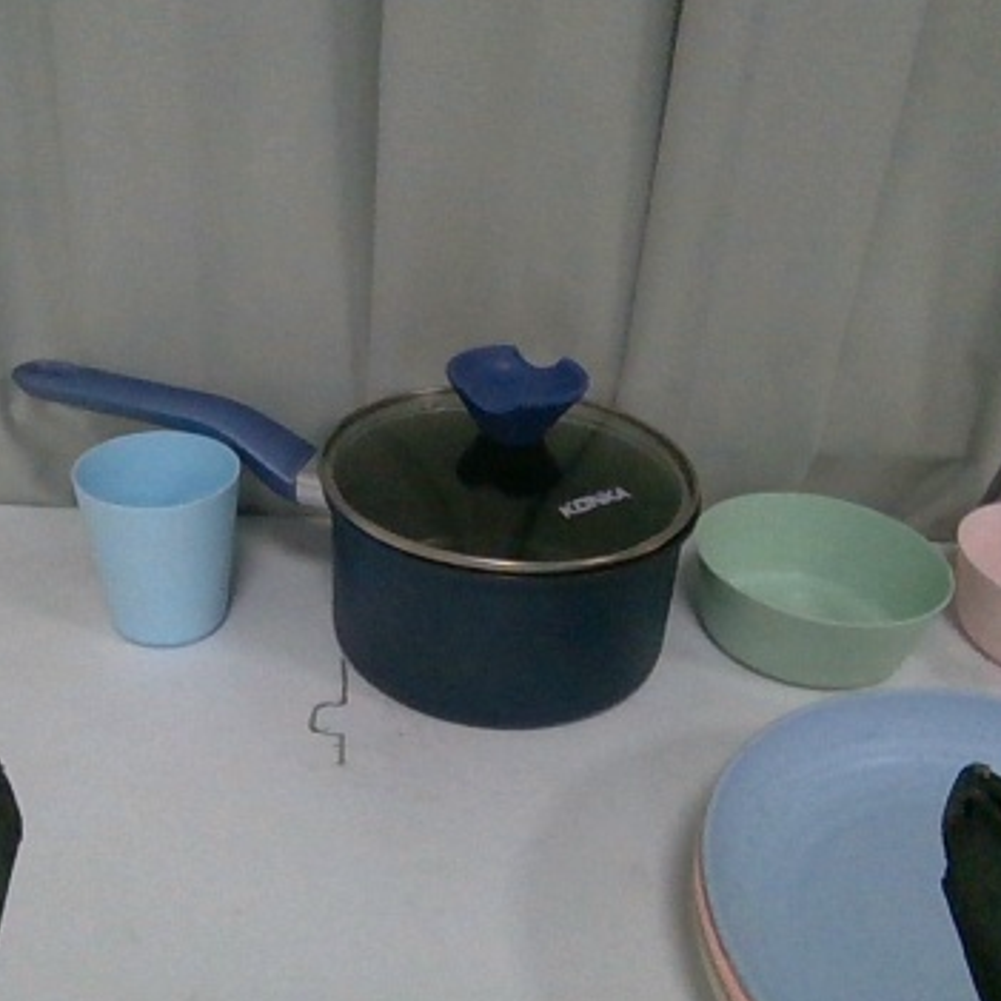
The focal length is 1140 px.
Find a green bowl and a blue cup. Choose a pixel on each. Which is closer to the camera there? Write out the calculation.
Green bowl: pixel (814, 588), depth ≈ 60.1 cm
Blue cup: pixel (178, 588), depth ≈ 53.0 cm
Depths: 53.0 < 60.1
Closer to the camera: blue cup
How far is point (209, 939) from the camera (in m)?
0.402
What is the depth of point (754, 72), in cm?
49.0
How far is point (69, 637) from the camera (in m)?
0.561
